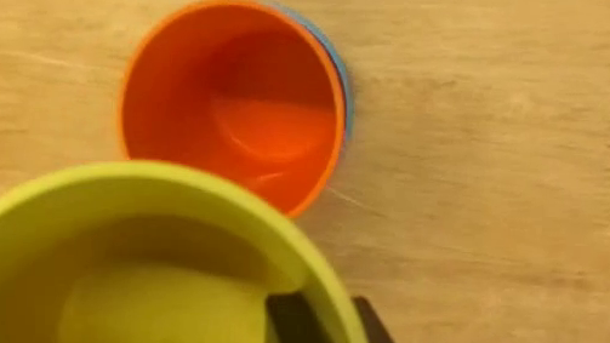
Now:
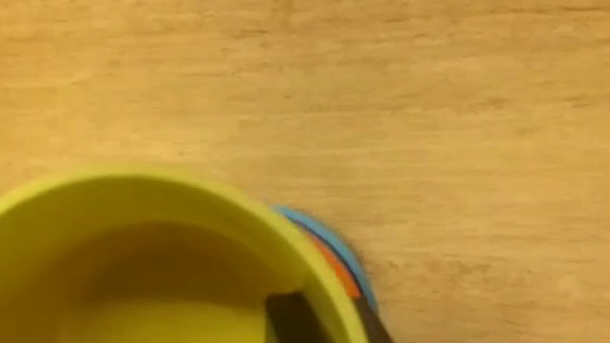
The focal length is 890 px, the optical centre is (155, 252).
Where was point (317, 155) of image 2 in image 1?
out of view
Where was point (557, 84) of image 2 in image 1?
out of view
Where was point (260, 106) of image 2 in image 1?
out of view
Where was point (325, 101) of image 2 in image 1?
out of view
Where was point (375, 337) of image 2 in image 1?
on the gripper
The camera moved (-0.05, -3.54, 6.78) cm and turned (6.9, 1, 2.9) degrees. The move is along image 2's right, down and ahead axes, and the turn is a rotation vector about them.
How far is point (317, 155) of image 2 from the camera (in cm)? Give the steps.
In image 1: out of view, so can't triangulate
Depth by eye ≈ 31.5 cm
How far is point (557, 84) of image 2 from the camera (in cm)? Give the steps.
In image 1: out of view, so can't triangulate
Depth by eye ≈ 28.9 cm
